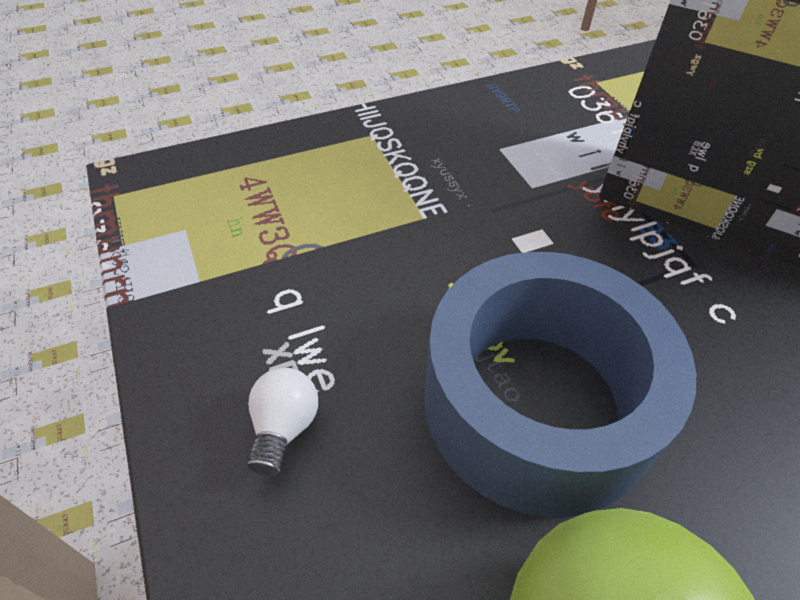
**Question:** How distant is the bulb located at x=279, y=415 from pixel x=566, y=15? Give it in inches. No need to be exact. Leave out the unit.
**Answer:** 80

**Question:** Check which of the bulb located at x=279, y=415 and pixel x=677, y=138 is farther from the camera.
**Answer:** pixel x=677, y=138

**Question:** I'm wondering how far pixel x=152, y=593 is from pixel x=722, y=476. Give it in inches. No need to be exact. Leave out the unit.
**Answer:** 10

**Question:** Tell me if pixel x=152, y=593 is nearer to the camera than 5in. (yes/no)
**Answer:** no

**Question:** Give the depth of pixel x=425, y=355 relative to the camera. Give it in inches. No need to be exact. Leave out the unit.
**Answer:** 12

